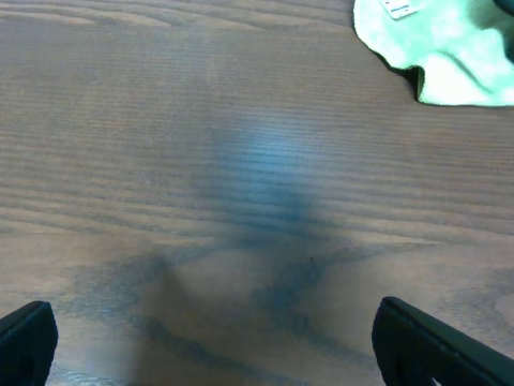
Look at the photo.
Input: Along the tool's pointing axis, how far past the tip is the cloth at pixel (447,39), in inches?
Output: 9.2 in
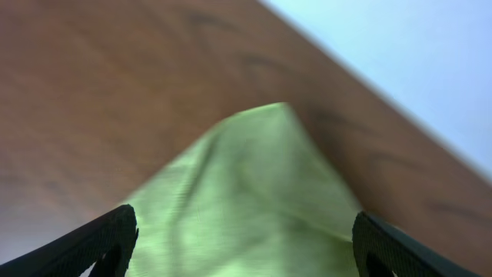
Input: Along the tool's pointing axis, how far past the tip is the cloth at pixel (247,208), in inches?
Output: 5.2 in
